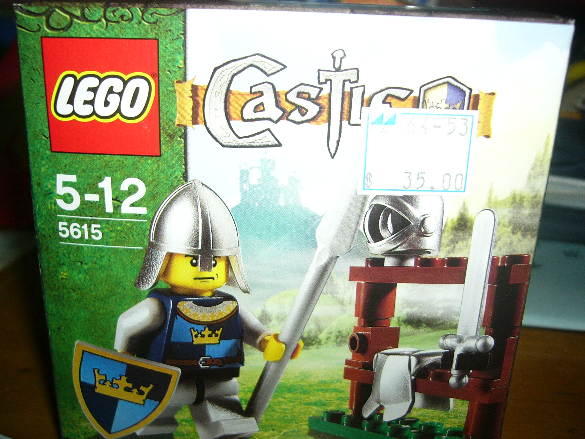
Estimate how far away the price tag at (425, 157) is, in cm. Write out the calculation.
Opposite edges: (364, 133), (476, 133)
Actual size: about 2.5 cm
Size in the image = 476 - 364 = 112 px
Focal length: about 590 px
Depth = focal length * actual size / size in the image = 590 * 2.5 / 112 = 13.2 cm
